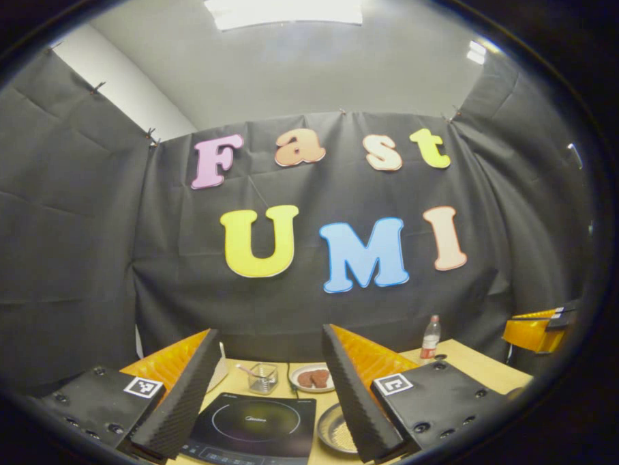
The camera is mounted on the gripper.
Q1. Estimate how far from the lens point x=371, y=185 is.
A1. 97.2 centimetres, roughly.

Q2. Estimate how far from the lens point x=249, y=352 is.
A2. 80.7 centimetres, roughly.

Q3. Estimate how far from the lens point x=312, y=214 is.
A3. 93.9 centimetres, roughly.

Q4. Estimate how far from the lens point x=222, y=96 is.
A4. 209.4 centimetres, roughly.

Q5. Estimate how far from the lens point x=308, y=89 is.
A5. 205.8 centimetres, roughly.

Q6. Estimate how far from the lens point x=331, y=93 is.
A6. 207.9 centimetres, roughly.

